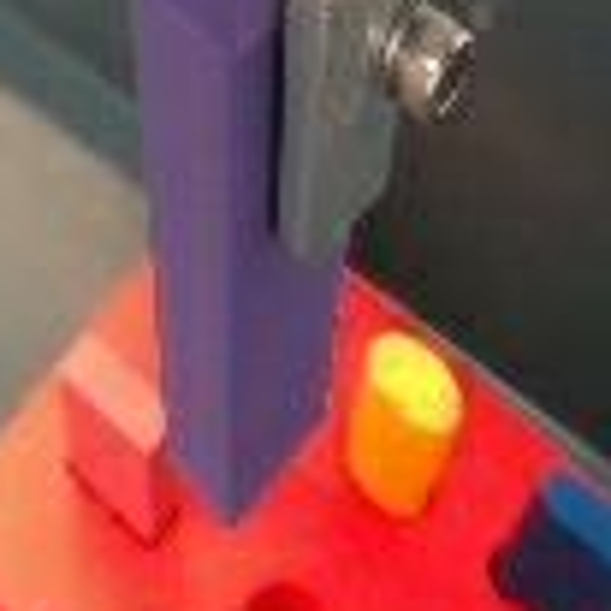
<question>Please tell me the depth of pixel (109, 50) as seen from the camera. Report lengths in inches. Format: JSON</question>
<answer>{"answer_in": 19.2}</answer>
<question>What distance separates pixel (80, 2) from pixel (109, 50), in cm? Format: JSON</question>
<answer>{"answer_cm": 2.5}</answer>
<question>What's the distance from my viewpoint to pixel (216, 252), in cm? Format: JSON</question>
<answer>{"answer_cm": 15.3}</answer>
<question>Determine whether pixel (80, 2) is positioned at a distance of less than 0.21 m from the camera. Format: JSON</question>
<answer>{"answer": false}</answer>
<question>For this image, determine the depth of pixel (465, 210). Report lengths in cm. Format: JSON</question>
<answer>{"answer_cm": 42.3}</answer>
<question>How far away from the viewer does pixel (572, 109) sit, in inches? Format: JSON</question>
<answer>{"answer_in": 15.0}</answer>
